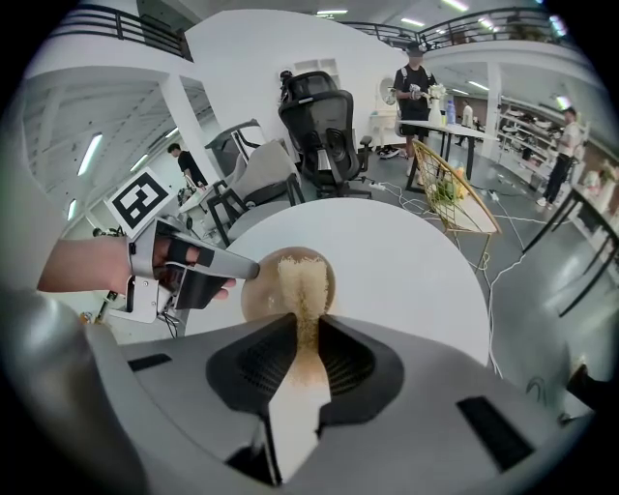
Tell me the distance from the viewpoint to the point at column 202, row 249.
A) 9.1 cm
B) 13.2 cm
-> B
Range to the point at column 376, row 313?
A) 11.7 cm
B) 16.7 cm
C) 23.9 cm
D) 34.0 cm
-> B
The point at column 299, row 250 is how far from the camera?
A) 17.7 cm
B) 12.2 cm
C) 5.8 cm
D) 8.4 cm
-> A
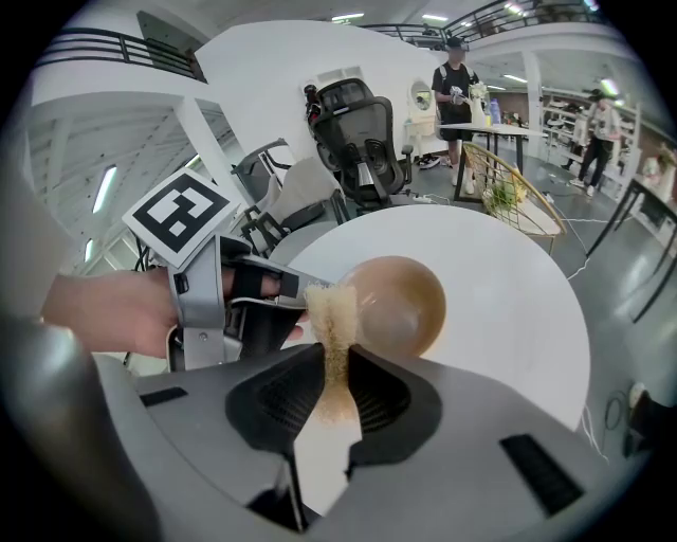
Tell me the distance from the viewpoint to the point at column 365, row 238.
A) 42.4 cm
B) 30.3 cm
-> B
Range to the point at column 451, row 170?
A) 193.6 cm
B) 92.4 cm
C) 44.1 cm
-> A
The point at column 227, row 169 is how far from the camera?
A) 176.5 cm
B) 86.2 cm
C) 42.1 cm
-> A
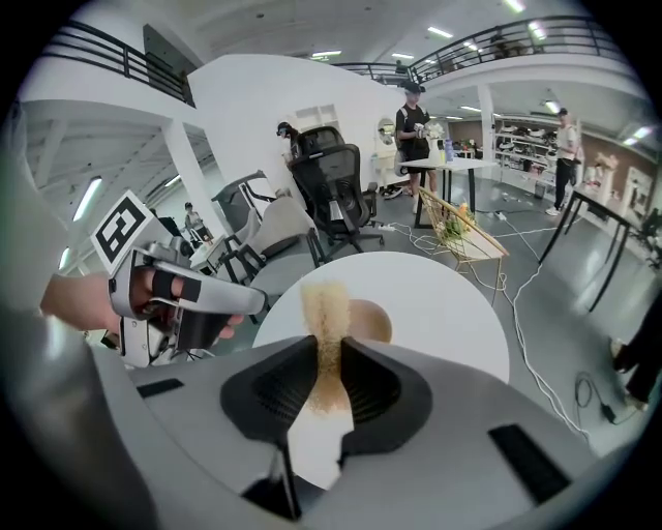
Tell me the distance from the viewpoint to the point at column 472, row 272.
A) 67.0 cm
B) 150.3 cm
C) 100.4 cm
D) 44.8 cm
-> C
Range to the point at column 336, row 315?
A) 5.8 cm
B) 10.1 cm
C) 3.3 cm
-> B
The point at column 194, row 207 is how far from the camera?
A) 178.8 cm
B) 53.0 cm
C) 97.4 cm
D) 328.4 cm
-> A
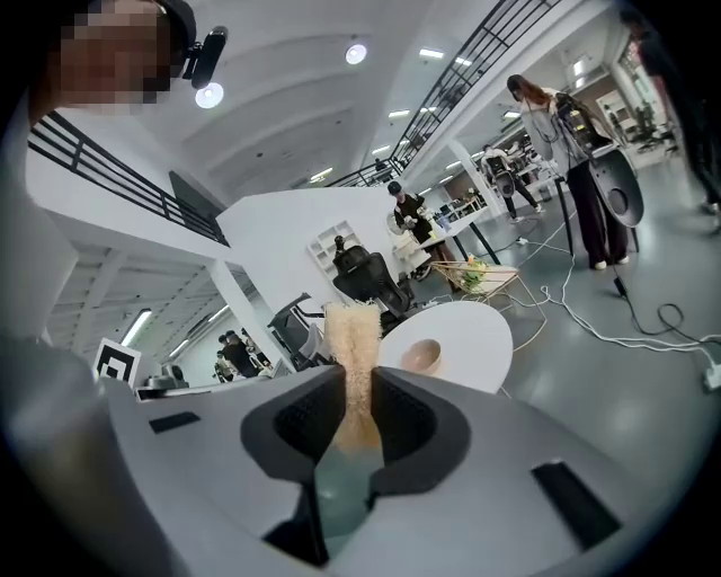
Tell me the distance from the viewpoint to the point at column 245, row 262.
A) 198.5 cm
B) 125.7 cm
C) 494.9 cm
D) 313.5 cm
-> D
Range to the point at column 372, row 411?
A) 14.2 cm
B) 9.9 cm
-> B
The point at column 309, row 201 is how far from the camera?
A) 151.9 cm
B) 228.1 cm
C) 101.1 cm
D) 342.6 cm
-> D
